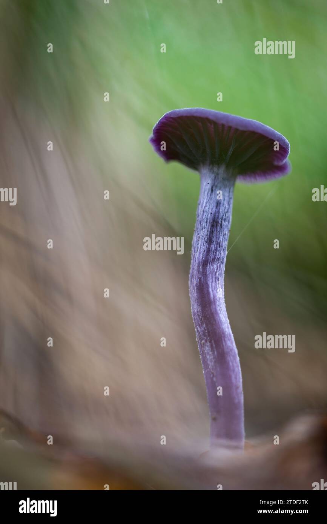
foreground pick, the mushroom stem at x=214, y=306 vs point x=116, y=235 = the mushroom stem at x=214, y=306
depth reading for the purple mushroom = 10.2 cm
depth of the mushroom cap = 9.9 cm
